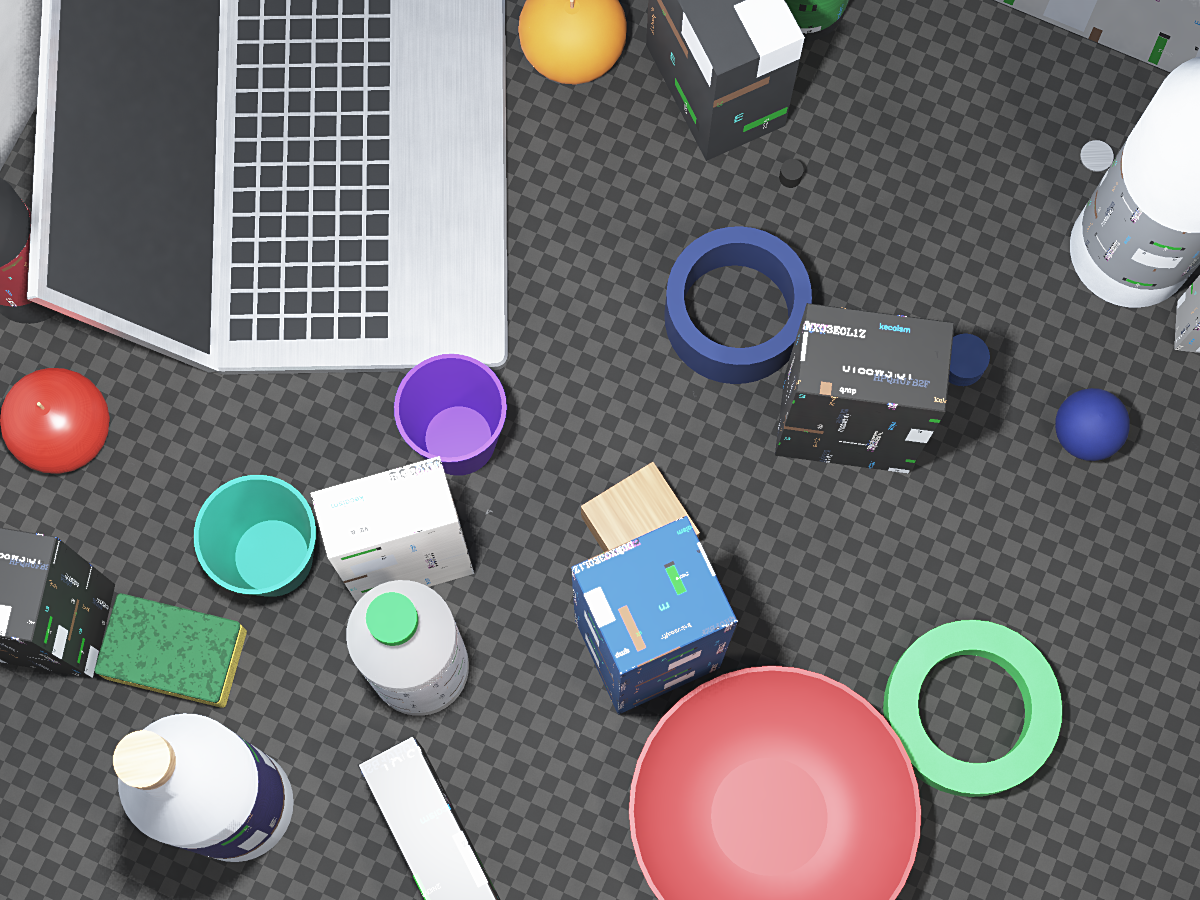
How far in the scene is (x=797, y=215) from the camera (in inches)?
59.40

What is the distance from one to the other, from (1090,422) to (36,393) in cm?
70.9

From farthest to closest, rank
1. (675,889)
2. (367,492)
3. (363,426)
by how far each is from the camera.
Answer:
(363,426) → (675,889) → (367,492)

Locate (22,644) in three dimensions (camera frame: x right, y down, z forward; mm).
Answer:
(-355, 120, 1294)

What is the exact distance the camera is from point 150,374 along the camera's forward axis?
1480 mm

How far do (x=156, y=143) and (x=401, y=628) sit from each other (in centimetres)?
41.8

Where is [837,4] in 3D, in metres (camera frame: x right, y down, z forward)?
(0.169, -0.317, 1.499)

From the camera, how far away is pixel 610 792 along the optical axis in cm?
140.9

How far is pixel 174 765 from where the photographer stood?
1128 millimetres

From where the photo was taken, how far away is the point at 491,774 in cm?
141.2

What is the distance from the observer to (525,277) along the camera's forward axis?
1.497 meters

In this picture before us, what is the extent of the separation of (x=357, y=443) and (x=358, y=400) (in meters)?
0.031

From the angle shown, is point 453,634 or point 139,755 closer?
point 139,755

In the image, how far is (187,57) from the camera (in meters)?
1.481

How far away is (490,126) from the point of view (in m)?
1.513

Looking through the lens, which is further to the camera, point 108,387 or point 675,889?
point 108,387

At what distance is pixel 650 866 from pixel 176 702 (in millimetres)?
341
